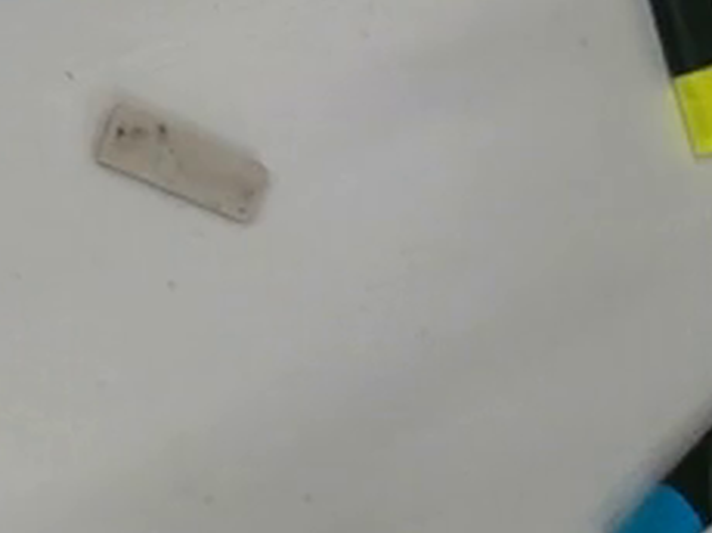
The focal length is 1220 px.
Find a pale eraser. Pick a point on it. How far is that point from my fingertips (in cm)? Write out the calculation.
Where the fingertips would meet: at (339, 427), depth ≈ 14.9 cm
Pale eraser: at (153, 147), depth ≈ 38.9 cm
Ahead = object depth − fingertip depth = 38.9 − 14.9 = 24.0 cm
Right of the fingertips ≈ -6.9 cm
Down from the fingertips ≈ -6.2 cm
Straight-line distance = √(ahead² + right² + down²) = √(24.0² + (-6.9)² + (-6.2)²) = 25.7 cm
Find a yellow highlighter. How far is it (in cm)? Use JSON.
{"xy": [688, 20], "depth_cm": 46.0}
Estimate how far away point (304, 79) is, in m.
0.42
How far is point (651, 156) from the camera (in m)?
0.47
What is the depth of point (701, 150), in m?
0.47
